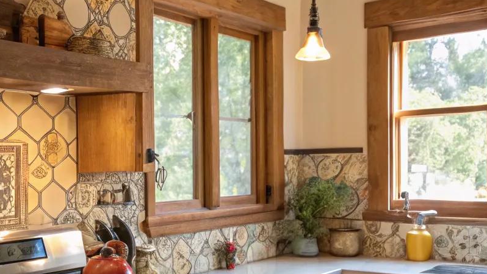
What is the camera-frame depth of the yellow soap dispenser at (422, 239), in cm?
323.4
